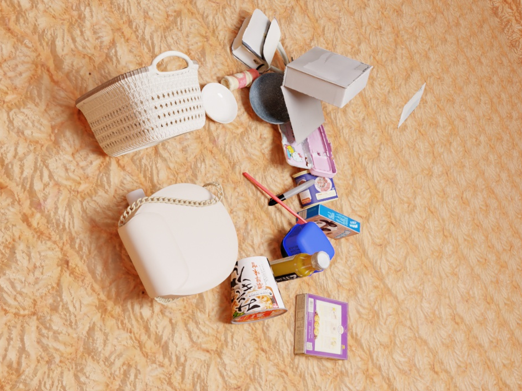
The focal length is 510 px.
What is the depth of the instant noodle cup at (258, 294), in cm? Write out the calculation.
Opposite edges: (257, 256), (257, 321)
Real span: about 14.1 cm
Span in pixels = 321 - 256 = 65 px
Distance from the camera = focal length * real span / span in pixels = 510 * 14.1 / 65 = 110.6 cm
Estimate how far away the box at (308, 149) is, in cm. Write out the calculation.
Opposite edges: (277, 125), (334, 175)
Real span: about 20.1 cm
Span in pixels = sqrt((334 - 277)^2 + (175 - 125)^2) = 76 px
Distance from the camera = focal length * real span / span in pixels = 510 * 20.1 / 76 = 134.9 cm
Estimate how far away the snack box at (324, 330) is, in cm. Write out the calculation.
Opposite edges: (320, 296), (320, 357)
Real span: about 14.9 cm
Span in pixels = 357 - 296 = 61 px
Distance from the camera = focal length * real span / span in pixels = 510 * 14.9 / 61 = 124.6 cm
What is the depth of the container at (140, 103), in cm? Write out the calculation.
Opposite edges: (87, 122), (198, 65)
Real span: about 23.8 cm
Span in pixels = sqrt((198 - 87)^2 + (122 - 65)^2) = 125 px
Distance from the camera = focal length * real span / span in pixels = 510 * 23.8 / 125 = 97.1 cm
